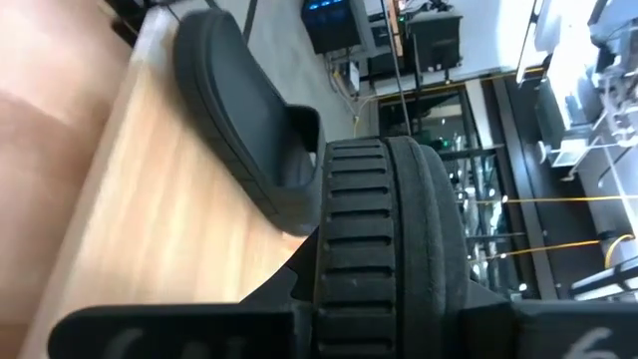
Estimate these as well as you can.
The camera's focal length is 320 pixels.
How far does the camera sit from the light wood plank @ (131, 219)?
(a) 17 cm (b) 4 cm (c) 35 cm (d) 8 cm
Answer: (a) 17 cm
Am I right that the spot at (613, 137) is closer to the camera than the spot at (97, 119), or not?
(a) No (b) Yes
Answer: (a) No
Is the spot at (594, 131) nearer than 200 cm to the camera or not?
(a) Yes (b) No
Answer: (b) No
Guess how far the spot at (482, 141) is from the lens.
(a) 492 cm (b) 280 cm
Answer: (a) 492 cm
